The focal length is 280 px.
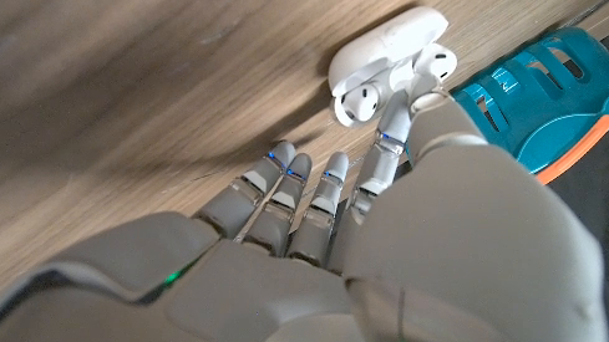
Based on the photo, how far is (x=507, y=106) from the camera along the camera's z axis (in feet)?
0.82

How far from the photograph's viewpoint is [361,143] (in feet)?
0.93

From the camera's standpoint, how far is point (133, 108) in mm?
103

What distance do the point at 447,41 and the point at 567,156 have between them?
15.3 cm

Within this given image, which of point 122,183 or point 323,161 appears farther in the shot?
point 323,161

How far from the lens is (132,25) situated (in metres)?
0.08

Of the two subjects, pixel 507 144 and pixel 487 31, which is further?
pixel 507 144

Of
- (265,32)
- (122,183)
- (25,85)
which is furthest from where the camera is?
(122,183)

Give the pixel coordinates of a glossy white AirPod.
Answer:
(432,67)

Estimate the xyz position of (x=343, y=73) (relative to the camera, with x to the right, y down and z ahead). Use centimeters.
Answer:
(1.8, -4.1, 13.0)

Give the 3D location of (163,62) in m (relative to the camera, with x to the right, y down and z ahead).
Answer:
(-0.044, -0.031, 0.093)

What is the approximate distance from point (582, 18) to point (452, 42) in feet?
0.81

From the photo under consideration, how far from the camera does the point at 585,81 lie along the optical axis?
23.7cm

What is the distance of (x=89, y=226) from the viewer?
0.16 meters

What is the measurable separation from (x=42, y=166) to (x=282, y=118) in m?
0.10

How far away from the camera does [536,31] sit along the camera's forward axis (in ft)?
0.85

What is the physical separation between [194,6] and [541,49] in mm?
317

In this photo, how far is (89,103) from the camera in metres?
0.09
